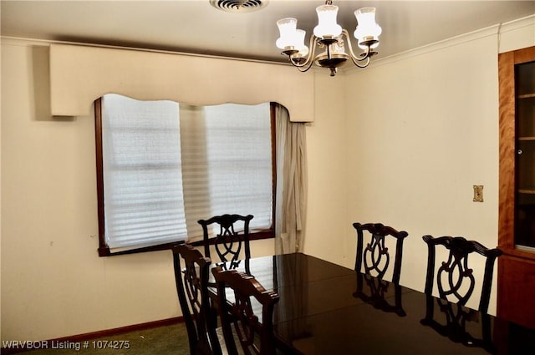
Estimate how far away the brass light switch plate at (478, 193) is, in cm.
310.5
